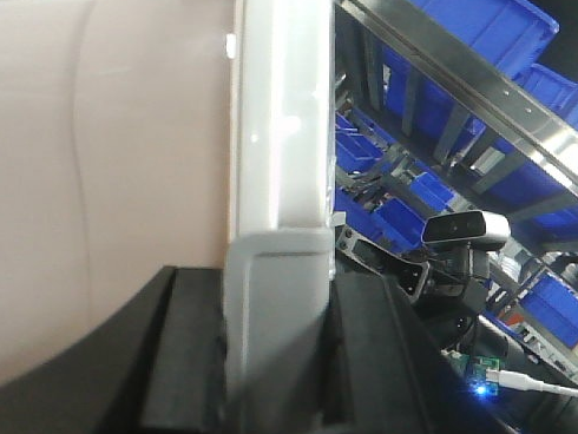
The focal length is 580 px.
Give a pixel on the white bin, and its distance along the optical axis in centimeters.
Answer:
[32, 168], 13.5 centimeters

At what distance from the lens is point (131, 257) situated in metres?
0.129

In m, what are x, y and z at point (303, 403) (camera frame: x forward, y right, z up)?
(0.102, 0.002, -0.032)

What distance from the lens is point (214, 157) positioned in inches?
4.85

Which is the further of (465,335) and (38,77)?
(465,335)

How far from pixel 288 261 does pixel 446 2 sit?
1109mm

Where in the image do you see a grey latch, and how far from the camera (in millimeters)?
[275, 403], 100 millimeters

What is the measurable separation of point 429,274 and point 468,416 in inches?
14.14

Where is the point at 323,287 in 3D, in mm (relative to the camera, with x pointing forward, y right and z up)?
(101, 6, -12)

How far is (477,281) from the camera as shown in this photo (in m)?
0.424

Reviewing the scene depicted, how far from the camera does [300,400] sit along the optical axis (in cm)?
10.2

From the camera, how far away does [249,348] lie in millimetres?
98

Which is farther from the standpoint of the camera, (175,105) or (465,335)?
(465,335)

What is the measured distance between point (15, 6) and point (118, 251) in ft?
0.233

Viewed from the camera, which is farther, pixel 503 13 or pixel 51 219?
pixel 503 13

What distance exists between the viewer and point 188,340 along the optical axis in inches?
3.56

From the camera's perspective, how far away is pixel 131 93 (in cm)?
12.8

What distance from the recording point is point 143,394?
0.080 meters
